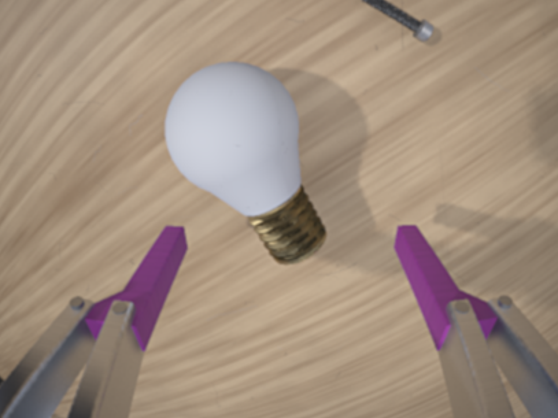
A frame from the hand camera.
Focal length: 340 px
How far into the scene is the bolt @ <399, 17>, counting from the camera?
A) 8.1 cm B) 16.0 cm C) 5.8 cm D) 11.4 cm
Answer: D
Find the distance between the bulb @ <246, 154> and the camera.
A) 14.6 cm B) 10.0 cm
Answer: B
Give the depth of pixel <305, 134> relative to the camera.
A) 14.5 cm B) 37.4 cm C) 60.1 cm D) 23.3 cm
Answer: A
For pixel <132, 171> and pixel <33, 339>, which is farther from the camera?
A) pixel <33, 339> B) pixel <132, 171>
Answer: A
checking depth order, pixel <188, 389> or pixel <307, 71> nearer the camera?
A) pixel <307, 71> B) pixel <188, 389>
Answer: A
